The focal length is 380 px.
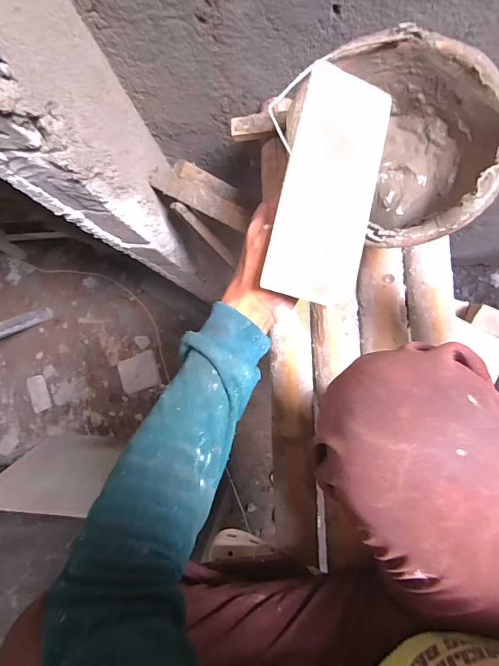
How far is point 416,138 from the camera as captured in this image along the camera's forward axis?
523 mm

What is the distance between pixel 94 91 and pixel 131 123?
0.142 metres

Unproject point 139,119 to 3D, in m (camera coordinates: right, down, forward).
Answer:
(-0.196, -0.381, 0.678)

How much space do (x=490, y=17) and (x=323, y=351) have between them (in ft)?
1.566

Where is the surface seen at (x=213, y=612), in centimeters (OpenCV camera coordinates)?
(-3.2, 24.8, 33.8)

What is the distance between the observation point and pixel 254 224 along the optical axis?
308 mm

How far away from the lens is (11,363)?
79.43 inches

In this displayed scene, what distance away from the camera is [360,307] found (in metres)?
0.614

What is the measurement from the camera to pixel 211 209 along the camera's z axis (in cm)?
72.0

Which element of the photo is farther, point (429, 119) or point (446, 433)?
point (429, 119)

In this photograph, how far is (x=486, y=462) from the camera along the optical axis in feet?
0.628

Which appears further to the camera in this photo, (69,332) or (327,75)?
(69,332)

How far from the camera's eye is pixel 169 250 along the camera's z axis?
90.3cm

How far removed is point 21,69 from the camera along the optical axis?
1.198 feet

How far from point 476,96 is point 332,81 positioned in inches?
10.88

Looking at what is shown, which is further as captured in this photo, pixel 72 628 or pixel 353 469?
pixel 72 628

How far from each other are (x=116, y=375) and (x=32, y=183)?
1623 millimetres

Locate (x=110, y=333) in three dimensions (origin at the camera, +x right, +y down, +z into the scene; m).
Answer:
(-0.741, 0.001, 2.021)

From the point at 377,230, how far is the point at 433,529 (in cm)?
32.4

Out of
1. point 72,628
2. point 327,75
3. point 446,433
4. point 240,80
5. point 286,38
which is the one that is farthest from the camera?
point 240,80

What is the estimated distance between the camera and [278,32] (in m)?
0.496

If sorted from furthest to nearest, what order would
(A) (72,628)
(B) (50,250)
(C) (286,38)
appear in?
1. (B) (50,250)
2. (C) (286,38)
3. (A) (72,628)

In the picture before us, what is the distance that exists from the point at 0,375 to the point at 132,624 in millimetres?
2151
